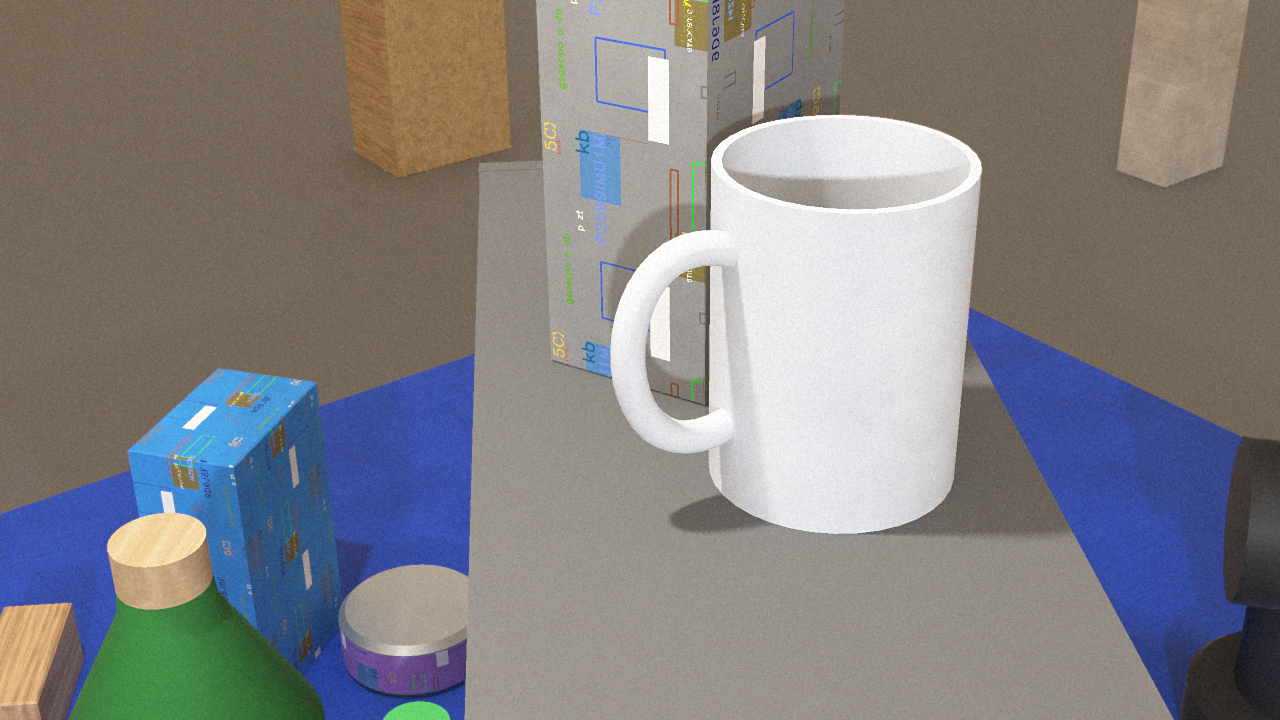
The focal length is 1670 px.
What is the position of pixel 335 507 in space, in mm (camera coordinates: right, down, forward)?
(-201, 98, 1105)

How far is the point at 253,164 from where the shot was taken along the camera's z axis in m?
3.632

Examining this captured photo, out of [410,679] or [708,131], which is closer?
[708,131]

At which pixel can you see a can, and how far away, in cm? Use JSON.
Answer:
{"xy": [407, 630], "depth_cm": 93.0}

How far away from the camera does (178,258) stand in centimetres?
320.2

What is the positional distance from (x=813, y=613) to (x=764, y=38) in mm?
187

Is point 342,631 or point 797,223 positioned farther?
point 342,631

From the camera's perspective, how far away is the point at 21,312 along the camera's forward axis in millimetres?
3004

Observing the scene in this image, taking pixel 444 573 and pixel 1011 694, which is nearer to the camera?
pixel 1011 694

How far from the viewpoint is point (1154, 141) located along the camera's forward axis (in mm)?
3433

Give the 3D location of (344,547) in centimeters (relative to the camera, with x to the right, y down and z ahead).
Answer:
(-18.8, 11.9, 106.4)

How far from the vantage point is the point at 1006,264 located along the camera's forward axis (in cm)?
313.4

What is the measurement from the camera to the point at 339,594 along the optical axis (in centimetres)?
98.3

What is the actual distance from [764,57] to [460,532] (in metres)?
0.601

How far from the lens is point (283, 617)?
36.09 inches

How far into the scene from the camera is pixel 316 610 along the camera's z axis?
956 mm

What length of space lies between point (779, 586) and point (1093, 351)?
97.00 inches

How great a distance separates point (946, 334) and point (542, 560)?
13.3 centimetres
